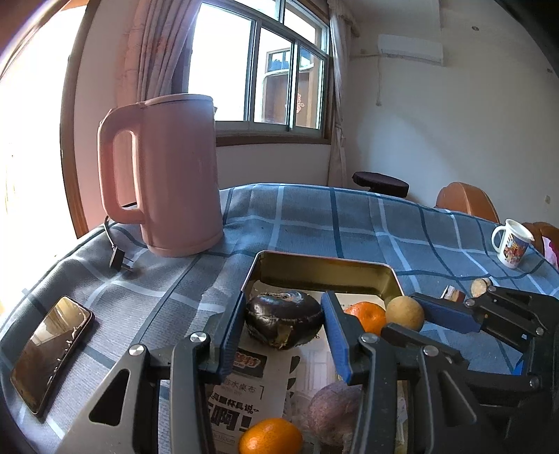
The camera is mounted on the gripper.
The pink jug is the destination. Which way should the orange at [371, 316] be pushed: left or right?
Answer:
left
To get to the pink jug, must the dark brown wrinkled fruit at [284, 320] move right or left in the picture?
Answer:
left
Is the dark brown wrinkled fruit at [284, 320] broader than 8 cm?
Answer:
No
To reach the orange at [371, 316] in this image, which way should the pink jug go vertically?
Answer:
down
